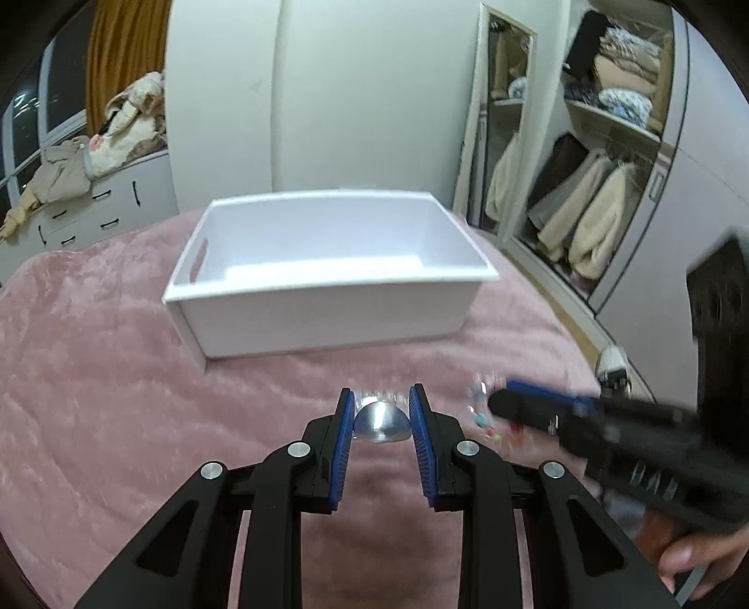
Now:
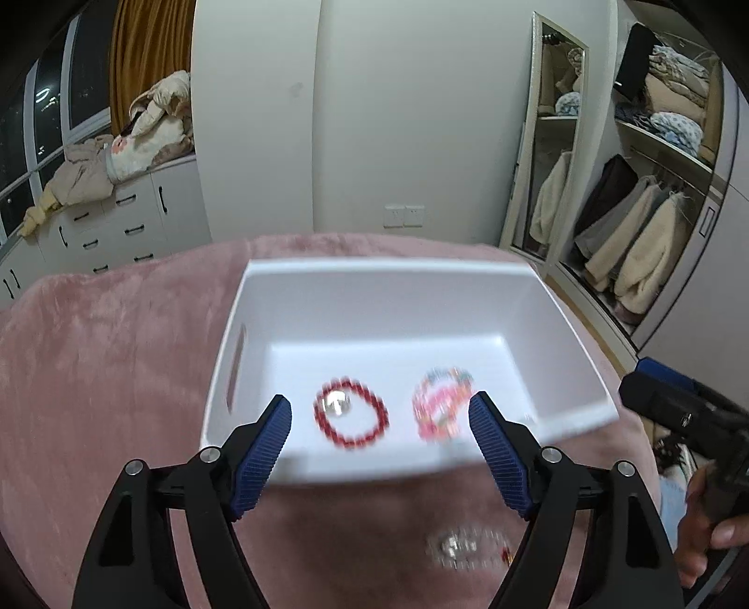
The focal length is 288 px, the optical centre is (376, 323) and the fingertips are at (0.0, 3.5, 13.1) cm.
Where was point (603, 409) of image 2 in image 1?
[481, 270]
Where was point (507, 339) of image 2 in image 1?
[419, 256]
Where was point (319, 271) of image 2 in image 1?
[267, 201]
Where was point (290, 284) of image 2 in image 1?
[242, 212]
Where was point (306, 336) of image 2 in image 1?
[256, 257]
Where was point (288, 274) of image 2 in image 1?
[242, 205]
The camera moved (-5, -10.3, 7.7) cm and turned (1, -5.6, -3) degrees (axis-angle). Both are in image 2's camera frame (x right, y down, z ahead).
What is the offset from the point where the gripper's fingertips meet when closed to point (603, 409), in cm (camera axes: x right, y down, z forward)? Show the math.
Match in image 1: (481, 270)
Lens distortion: too large to triangulate
Estimated depth ≈ 15.8 cm
Right of the camera ≈ 16.8 cm
Down from the camera ≈ 6.4 cm
From the fingertips = (right, down, depth) − fingertips = (16.8, 6.4, 15.8) − (0.0, 3.5, 13.1) = (16.8, 2.9, 2.7) cm
Is that point where the fingertips would close? no
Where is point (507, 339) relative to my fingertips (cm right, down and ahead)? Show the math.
Match in image 1: (419, 256)
Lens distortion: small
Without the rotation = (419, 256) rotated by (-1, 5.6, 3) degrees = (451, 263)
Shift in y = 263 − 339 = -76 px
Pixels from centre = 263 − 323 = -60 px
Depth = (focal length × move down − pixels from centre × move ahead) ÷ shift = (288 × (-10.3) − (-60) × 7.7) ÷ (-76) = (-2966.4 − (-462)) ÷ (-76) = -2504.4 ÷ (-76) = 33.0 cm
Right of the camera ≈ 16.2 cm
Down from the camera ≈ 1.9 cm
From the fingertips = (right, down, depth) − fingertips = (16.2, 1.9, 33.0) − (0.0, 3.5, 13.1) = (16.2, -1.6, 19.9) cm
Is that point where the fingertips would close? no
